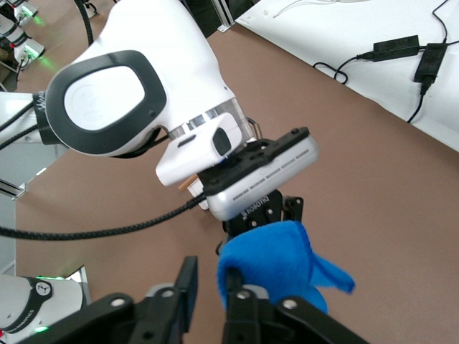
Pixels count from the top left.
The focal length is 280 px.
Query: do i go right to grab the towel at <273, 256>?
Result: yes
